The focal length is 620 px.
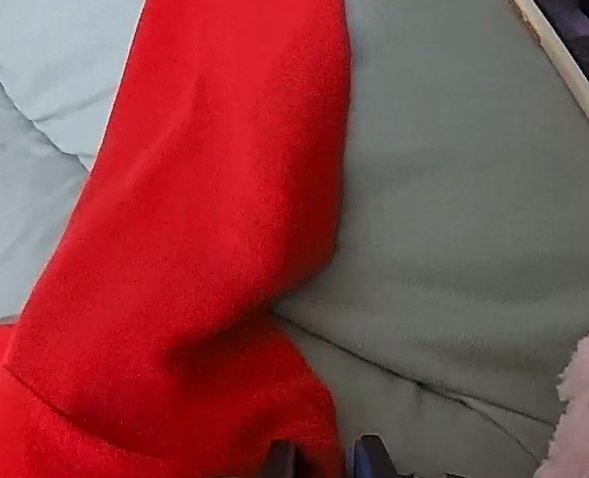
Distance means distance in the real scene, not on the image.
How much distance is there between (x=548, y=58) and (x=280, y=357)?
0.153 m

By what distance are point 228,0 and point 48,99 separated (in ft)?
0.443

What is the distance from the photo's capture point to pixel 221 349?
0.599ft

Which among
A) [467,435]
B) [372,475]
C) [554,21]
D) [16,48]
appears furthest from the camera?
[16,48]

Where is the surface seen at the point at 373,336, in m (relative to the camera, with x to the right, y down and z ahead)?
(0.026, 0.032, 0.196)

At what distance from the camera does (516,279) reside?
0.190 m

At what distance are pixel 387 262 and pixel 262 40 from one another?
106mm

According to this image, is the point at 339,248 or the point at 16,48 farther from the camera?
the point at 16,48

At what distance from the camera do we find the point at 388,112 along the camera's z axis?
222 mm

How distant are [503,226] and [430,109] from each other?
0.053 m

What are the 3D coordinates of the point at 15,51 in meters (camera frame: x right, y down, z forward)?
(-0.185, -0.129, 0.365)

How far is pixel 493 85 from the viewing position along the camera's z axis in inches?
8.57

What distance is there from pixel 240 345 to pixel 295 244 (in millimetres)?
38

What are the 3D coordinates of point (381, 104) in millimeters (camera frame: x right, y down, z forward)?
(32, -51, 224)

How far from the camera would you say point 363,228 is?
8.29 inches

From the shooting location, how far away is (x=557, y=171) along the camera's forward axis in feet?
0.652

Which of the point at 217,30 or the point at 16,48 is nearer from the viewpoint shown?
the point at 217,30

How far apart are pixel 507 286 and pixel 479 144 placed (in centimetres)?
5.3

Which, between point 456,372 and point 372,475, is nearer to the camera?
point 372,475

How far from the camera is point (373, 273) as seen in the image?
0.205 meters

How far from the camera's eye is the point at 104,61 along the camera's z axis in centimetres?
30.5

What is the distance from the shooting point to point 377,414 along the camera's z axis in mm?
183

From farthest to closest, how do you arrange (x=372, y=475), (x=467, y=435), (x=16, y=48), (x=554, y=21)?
1. (x=16, y=48)
2. (x=554, y=21)
3. (x=467, y=435)
4. (x=372, y=475)
